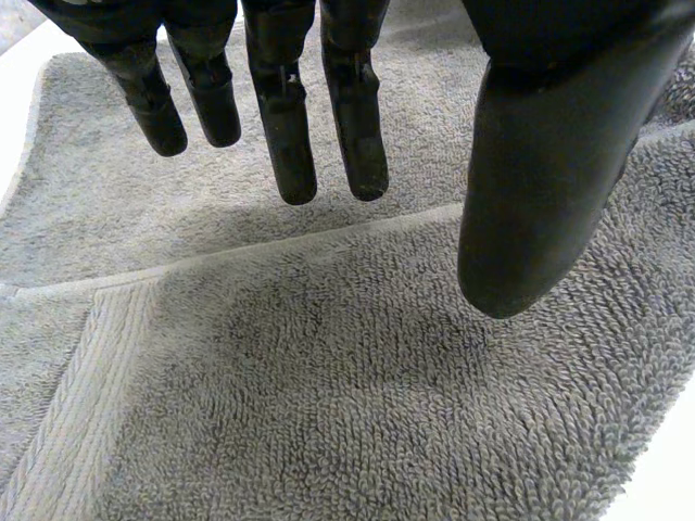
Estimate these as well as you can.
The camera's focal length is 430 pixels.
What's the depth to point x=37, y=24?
61.3 centimetres from the camera.

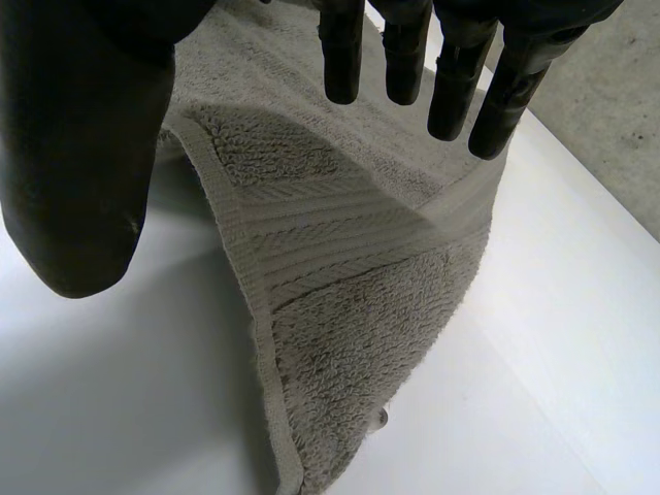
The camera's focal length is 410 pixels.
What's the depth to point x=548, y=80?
64.7 centimetres from the camera.

